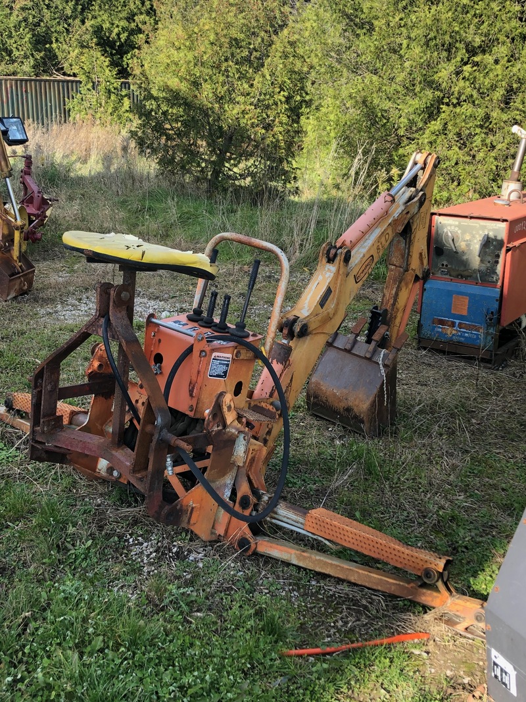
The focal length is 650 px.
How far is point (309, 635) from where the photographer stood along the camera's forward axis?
2709 millimetres

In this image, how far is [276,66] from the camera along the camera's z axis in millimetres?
10695

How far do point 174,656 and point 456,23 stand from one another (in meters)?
9.71

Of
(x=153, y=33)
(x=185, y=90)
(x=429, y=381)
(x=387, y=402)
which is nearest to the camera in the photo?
(x=387, y=402)

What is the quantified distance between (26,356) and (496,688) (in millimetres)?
4435

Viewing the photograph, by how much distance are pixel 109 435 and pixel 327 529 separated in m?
1.27

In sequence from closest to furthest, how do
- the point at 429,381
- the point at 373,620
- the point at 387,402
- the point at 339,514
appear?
the point at 373,620 < the point at 339,514 < the point at 387,402 < the point at 429,381

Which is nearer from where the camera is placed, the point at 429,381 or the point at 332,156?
the point at 429,381

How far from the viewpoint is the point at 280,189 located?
11078 millimetres

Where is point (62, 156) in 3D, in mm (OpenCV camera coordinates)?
(-3860, -3727, 12453)

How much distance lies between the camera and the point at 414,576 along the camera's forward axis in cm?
315

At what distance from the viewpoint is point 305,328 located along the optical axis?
136 inches

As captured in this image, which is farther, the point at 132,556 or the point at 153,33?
the point at 153,33

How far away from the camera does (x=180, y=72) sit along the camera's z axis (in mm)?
10742

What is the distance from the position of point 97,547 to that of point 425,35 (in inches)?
371

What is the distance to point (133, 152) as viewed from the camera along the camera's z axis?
12.8 meters

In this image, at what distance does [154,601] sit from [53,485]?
111 cm

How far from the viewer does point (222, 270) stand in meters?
8.70

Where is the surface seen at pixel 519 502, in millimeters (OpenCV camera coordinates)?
(1497, 888, 3787)

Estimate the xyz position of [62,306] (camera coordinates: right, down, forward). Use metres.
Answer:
(-2.17, -0.48, 6.99)

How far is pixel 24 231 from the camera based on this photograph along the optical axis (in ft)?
23.0

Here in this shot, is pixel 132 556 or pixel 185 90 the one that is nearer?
pixel 132 556

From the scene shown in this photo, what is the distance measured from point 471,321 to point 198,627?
164 inches
